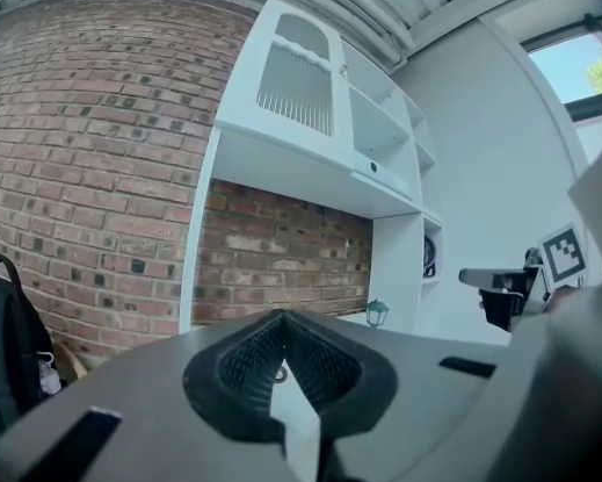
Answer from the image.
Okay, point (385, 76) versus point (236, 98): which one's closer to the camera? point (236, 98)
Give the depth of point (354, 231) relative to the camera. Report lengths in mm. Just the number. 859
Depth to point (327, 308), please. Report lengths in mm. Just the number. 766
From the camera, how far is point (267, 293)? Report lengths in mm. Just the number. 614
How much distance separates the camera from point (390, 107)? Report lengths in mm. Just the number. 689
